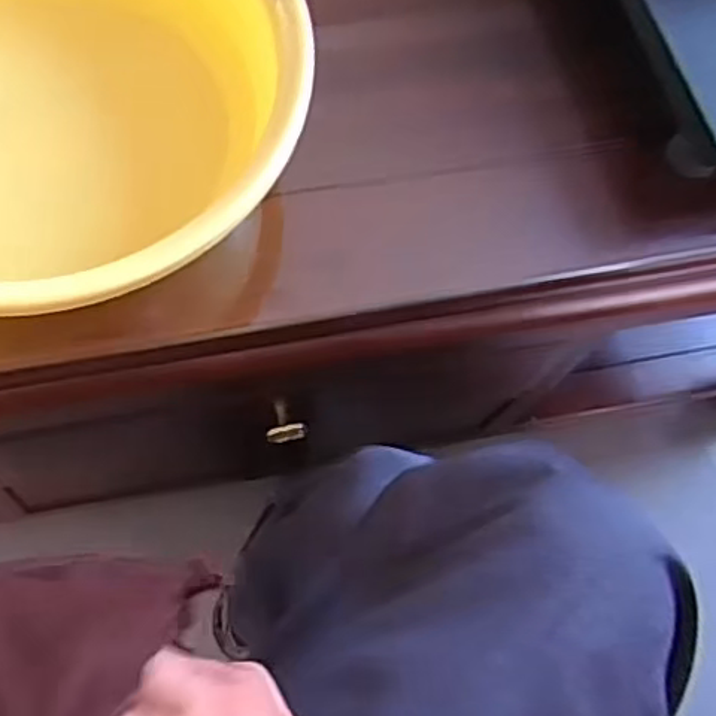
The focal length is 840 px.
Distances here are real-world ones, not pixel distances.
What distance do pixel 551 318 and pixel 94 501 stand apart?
0.51 metres

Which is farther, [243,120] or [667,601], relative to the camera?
[243,120]

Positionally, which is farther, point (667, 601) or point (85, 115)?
point (85, 115)

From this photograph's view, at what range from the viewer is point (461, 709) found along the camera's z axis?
356 mm

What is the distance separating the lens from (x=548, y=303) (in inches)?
23.02

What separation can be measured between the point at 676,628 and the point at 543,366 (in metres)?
0.31

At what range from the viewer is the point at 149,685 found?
0.24 m

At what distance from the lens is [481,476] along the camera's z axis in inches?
16.71

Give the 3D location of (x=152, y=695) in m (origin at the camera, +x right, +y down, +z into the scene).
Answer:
(-0.059, 0.095, 0.238)

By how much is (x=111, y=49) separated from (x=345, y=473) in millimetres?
291

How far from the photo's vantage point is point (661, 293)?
23.32 inches

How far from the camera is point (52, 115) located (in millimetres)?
488

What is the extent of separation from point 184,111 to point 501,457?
0.886 feet

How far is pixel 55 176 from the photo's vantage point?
1.607 ft

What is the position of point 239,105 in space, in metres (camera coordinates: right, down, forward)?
(-0.072, -0.152, 0.490)

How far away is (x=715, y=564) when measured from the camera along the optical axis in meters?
1.18

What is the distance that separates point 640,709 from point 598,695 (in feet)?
0.08

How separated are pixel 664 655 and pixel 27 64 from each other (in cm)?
45.5

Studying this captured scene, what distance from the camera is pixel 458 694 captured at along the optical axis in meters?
0.36

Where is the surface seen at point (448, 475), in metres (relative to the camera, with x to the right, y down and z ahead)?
(0.041, 0.056, 0.437)
